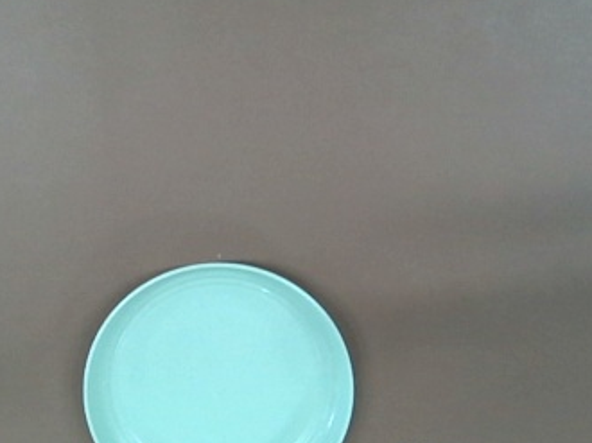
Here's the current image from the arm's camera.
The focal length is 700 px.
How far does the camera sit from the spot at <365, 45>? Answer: Around 50.2 centimeters.
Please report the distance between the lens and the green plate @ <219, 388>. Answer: Around 53.0 centimeters.
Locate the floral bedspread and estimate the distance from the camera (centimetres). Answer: Not in the image.
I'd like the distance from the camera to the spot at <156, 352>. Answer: Around 52.1 centimeters.
